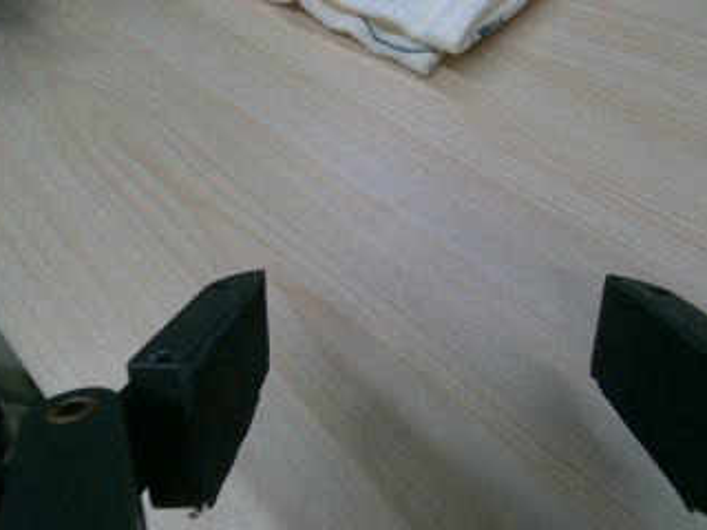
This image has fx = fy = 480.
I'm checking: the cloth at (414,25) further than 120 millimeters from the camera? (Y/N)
Y.

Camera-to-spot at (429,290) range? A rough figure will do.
About 132 millimeters.

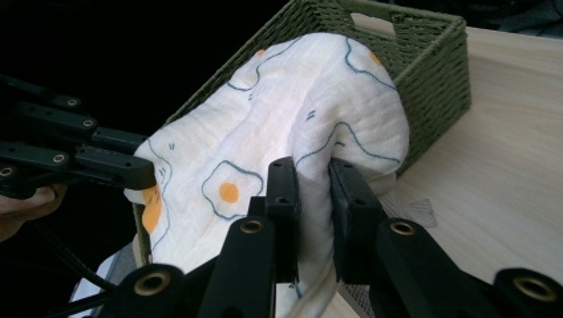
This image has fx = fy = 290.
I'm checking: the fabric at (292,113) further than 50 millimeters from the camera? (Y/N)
Y.

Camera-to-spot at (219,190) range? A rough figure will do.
About 130 millimeters.

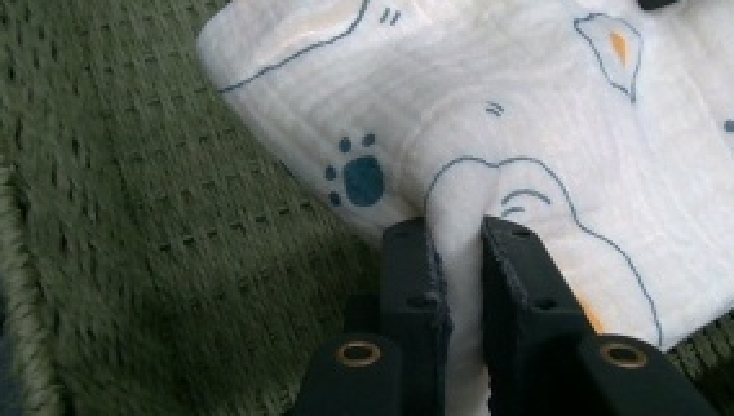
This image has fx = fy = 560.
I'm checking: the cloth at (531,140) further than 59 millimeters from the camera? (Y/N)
Y.

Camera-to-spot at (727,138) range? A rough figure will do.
About 131 millimeters.

